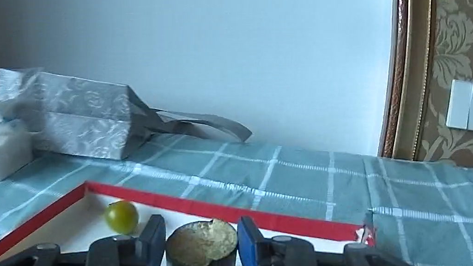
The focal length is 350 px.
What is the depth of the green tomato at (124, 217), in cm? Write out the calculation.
Real span ≈ 3.6 cm
Edge pixels: (104, 217), (138, 217)
Apparent span = 138 − 104 = 34 px
Depth = focal length × real span / apparent span = 350 × 3.6 / 34 = 37.1 cm
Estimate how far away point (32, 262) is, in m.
0.079
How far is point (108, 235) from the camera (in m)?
0.346
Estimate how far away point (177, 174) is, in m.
0.487
